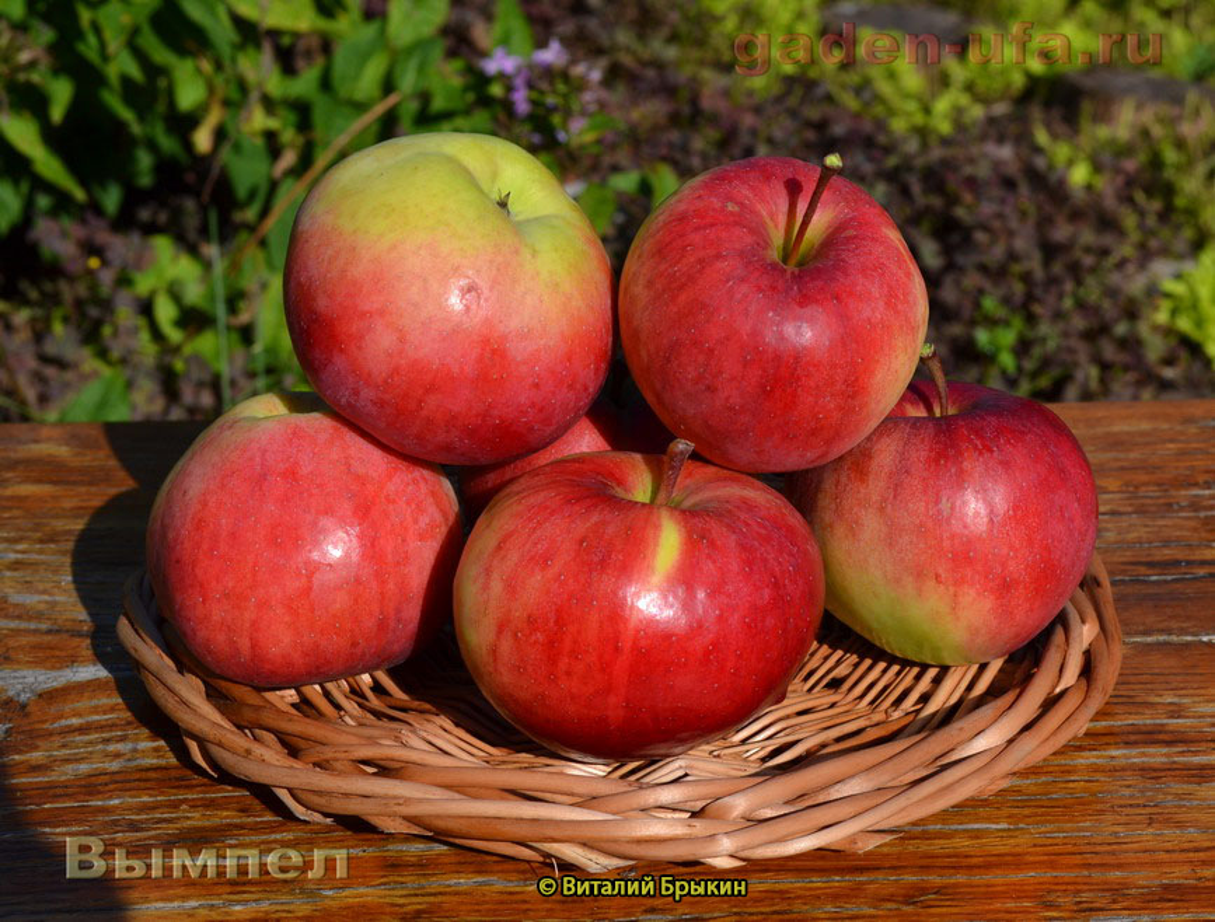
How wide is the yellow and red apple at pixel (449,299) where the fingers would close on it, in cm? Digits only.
7.4
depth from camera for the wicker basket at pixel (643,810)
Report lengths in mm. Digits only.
360
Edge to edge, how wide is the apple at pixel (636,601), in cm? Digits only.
7.4
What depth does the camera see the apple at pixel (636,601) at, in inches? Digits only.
14.3
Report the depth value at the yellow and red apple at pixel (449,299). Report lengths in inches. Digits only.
15.1
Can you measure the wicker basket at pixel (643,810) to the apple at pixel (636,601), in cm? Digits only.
4.1
